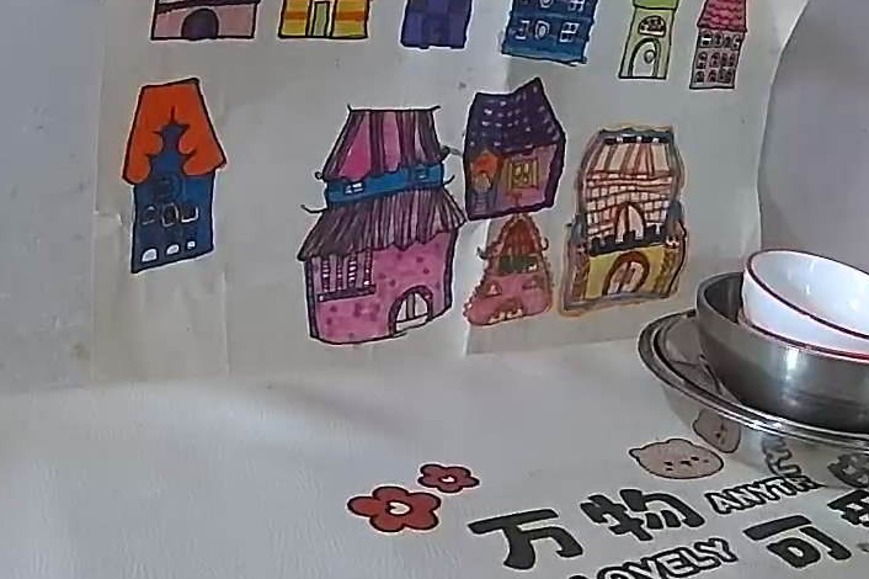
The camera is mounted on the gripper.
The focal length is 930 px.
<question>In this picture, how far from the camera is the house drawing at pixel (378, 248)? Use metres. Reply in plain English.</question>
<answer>Along the camera's viewing axis, the house drawing at pixel (378, 248) is 0.43m out.</answer>
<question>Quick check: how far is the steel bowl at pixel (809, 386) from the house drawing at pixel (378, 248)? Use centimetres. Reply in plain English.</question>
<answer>As the crow flies, the steel bowl at pixel (809, 386) to the house drawing at pixel (378, 248) is 20cm.</answer>
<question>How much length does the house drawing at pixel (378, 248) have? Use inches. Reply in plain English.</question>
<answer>The physical length of the house drawing at pixel (378, 248) comes to roughly 4in.</answer>
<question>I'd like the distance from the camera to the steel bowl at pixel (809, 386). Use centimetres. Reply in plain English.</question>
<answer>The steel bowl at pixel (809, 386) appears at a camera distance of 35cm.</answer>
